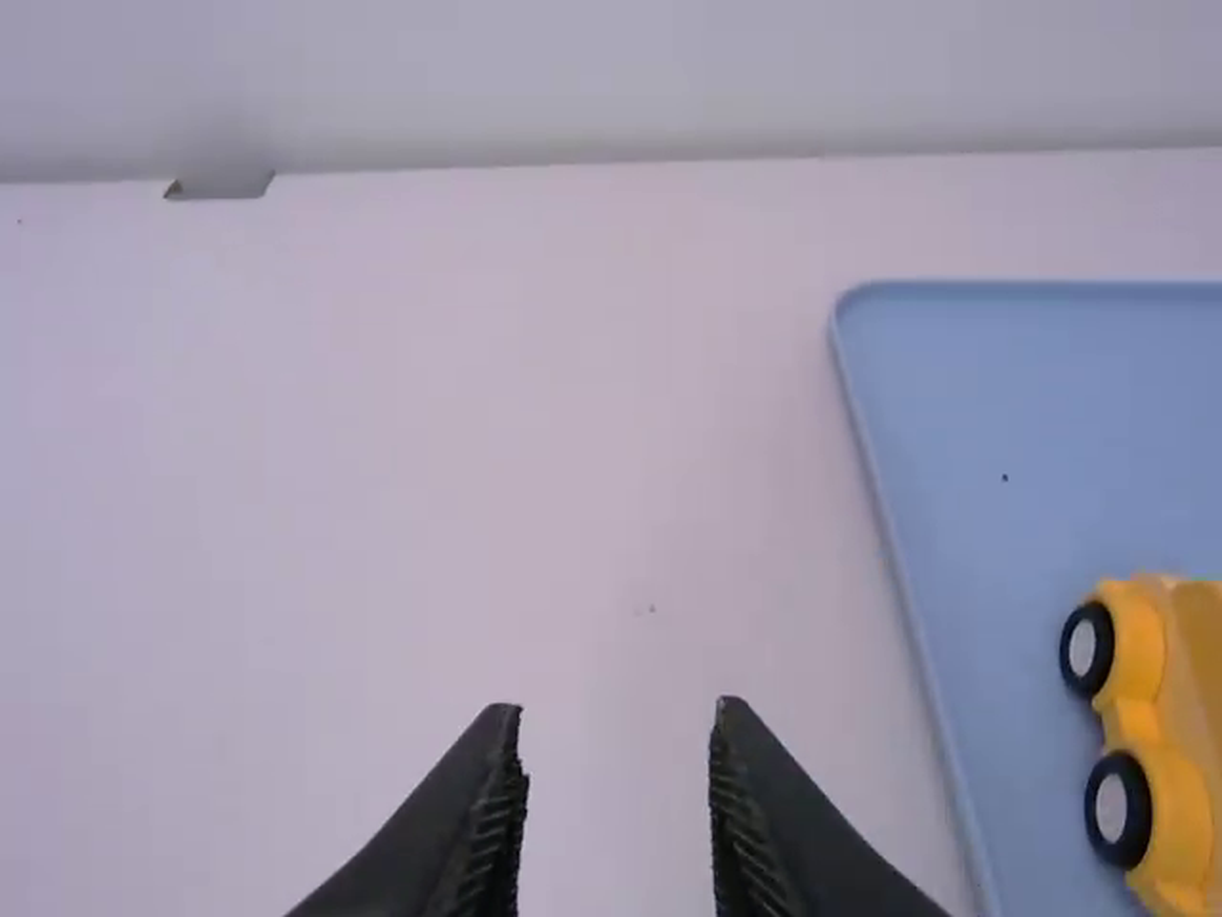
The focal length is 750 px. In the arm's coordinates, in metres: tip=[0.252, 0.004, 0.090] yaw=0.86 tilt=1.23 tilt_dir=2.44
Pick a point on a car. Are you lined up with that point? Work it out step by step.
Car: pixel (1142, 639)
Going straight down, the gripper lands: below the image
Error right in the image ≈ 0.145 m
Error up in the image ≈ 0.069 m
Image right, in the arm's axes = (cos(yaw), sin(yaw)) = (cos(0.86), sin(0.86)) = (0.652, 0.758)
Image up, in the arm's axes = (-sin(yaw), cos(yaw)) = (-0.758, 0.652)
Move = error right · image right + error up · image up = 0.145 · (0.652, 0.758) + 0.069 · (-0.758, 0.652) = (0.042, 0.155) m
New position = tip + move = (0.252, 0.004) + (0.042, 0.155) = (0.294, 0.159) m
Length of the move = √(0.042² + 0.155²) = 0.161 m
Lined up (within 0.02 m)? 0.161 ≥ 0.02, so no
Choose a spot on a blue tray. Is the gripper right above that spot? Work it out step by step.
Blue tray: pixel (1037, 421)
Going straight down, the gripper lands: below the image
Error right in the image ≈ 0.179 m
Error up in the image ≈ 0.199 m
Image right, in the arm's axes = (cos(yaw), sin(yaw)) = (cos(0.86), sin(0.86)) = (0.652, 0.758)
Image up, in the arm's axes = (-sin(yaw), cos(yaw)) = (-0.758, 0.652)
Move = error right · image right + error up · image up = 0.179 · (0.652, 0.758) + 0.199 · (-0.758, 0.652) = (-0.034, 0.265) m
New position = tip + move = (0.252, 0.004) + (-0.034, 0.265) = (0.218, 0.269) m
Length of the move = √((-0.034)² + 0.265²) = 0.267 m
Lined up (within 0.02 m)? 0.267 ≥ 0.02, so no
